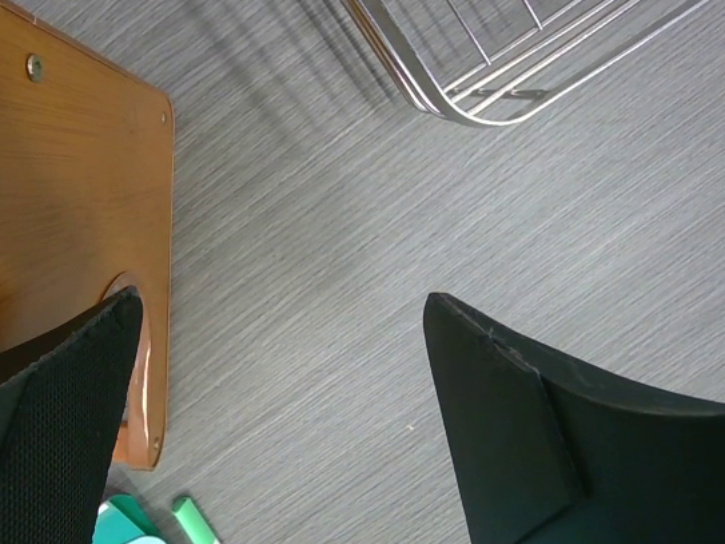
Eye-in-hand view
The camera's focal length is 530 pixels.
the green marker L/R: left
